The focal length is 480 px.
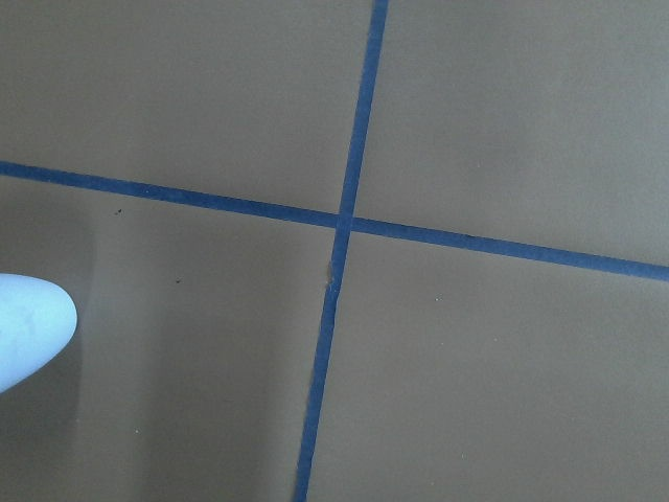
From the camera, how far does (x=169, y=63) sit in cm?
33.9

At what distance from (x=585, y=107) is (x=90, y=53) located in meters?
0.348

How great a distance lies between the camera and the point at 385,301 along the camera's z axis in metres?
0.340

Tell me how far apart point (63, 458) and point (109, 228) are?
6.67 inches

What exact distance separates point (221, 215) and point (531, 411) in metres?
0.258

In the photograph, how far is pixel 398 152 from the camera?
337 mm

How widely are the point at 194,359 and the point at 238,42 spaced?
0.225 meters

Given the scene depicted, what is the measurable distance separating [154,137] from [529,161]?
26.3 cm

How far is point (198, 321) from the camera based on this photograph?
34.3 cm

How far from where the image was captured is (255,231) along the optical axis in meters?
0.340

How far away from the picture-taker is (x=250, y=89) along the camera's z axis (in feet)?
1.109

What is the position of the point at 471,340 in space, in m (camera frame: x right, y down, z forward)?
(0.096, 0.064, 0.339)

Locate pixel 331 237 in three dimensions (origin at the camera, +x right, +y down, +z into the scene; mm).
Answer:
(-3, -8, 339)

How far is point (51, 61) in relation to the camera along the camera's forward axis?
13.40 inches

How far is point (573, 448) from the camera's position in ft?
1.114

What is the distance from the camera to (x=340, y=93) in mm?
337

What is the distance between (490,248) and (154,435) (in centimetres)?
27.3

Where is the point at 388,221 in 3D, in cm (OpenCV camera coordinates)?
(3.7, -2.0, 33.8)
